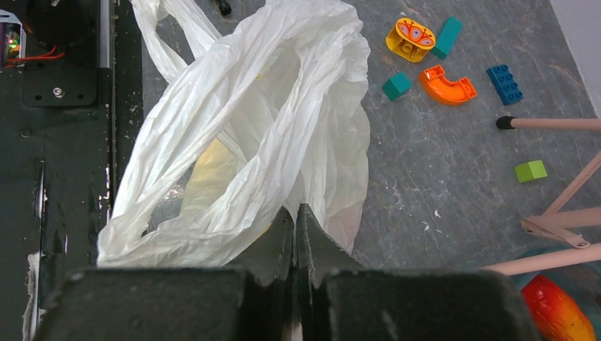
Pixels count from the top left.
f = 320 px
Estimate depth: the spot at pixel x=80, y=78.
About 13.8 in.
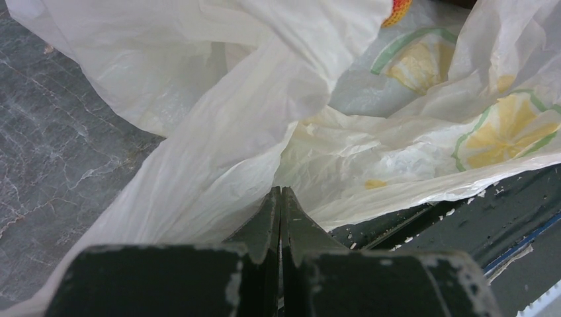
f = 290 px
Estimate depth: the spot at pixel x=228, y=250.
About 1.4 in.
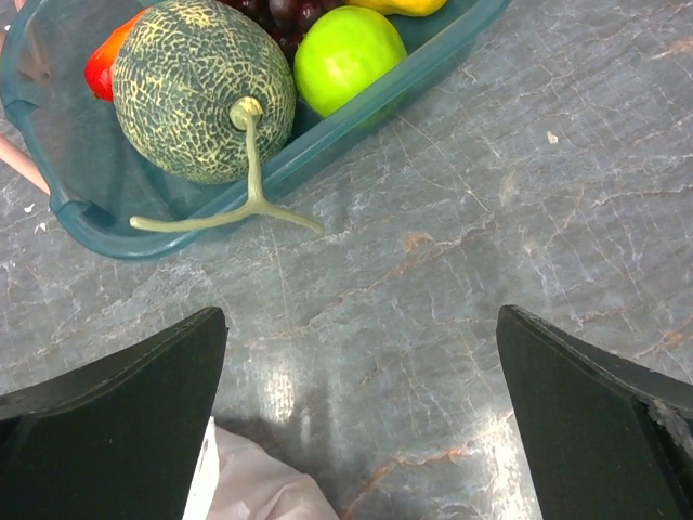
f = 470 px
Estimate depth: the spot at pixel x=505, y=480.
About 11.7 in.
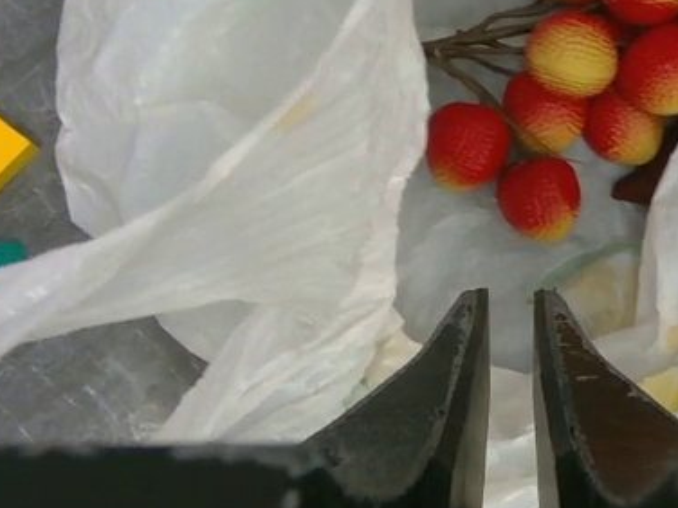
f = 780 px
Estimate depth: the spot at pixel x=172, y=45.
About 11.0 in.
